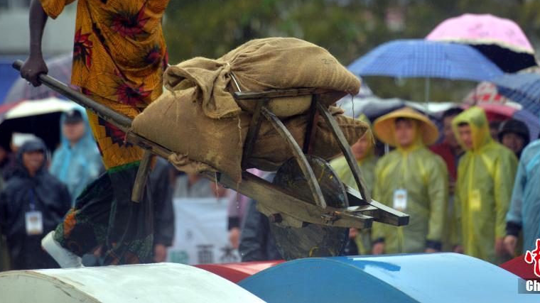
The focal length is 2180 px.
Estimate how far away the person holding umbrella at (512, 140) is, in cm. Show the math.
Endpoints: (500, 125), (528, 144)
True size ≈ 29.9 cm
Size in pixels = √((528 − 500)² + (144 − 125)²) = 34 px
Depth = focal length × true size / size in pixels = 2180 × 29.9 / 34 = 1917.1 cm
